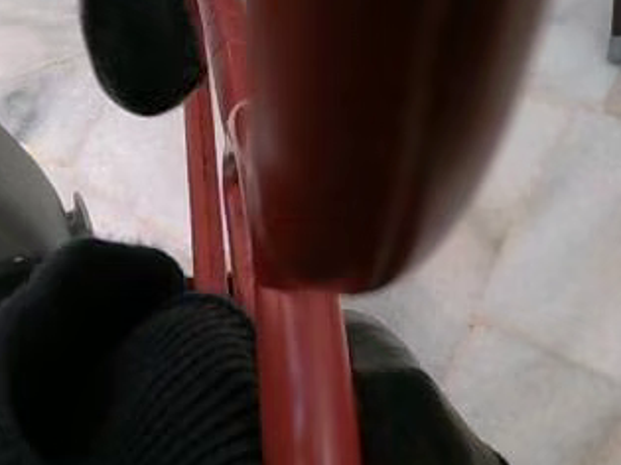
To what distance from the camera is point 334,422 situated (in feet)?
0.204

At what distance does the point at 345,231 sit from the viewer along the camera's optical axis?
8.1 cm

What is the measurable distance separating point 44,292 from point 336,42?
0.035 m

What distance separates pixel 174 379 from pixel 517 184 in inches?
33.60

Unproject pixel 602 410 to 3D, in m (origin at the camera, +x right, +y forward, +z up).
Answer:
(0.273, 0.781, -0.170)

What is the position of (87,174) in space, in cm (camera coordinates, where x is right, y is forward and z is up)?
(-26.5, 91.9, 6.9)

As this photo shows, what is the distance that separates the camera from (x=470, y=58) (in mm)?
80

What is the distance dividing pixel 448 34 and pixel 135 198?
85.3cm

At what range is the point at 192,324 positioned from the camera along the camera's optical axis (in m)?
0.071

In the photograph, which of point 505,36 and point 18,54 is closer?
point 505,36

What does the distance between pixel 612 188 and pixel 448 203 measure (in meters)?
0.845

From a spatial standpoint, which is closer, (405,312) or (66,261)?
(66,261)

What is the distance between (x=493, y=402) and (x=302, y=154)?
2.452ft

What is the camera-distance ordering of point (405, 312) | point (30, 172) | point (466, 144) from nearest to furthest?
point (466, 144) < point (30, 172) < point (405, 312)

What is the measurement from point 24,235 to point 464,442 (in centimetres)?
36.1

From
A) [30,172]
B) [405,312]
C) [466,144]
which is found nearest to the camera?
[466,144]

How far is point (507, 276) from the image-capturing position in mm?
839

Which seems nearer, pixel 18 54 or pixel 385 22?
pixel 385 22

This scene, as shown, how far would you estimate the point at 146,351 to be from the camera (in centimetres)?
6.8

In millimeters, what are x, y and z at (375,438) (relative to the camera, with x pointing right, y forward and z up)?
(5, 64, -17)

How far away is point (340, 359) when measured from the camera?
0.070 meters

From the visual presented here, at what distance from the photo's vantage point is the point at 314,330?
0.235ft

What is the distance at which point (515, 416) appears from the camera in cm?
78.1
